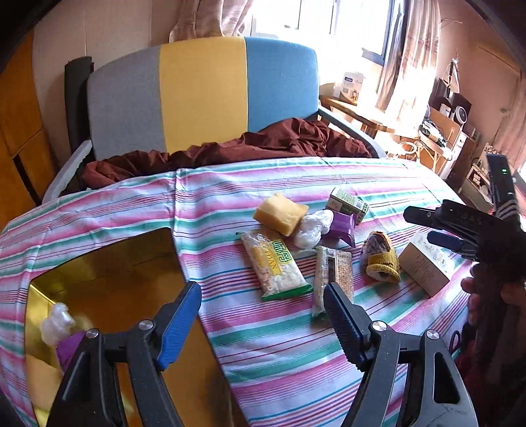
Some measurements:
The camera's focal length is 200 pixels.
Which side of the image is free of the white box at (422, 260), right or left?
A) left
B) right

A)

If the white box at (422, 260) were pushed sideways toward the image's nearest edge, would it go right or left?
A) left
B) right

B)

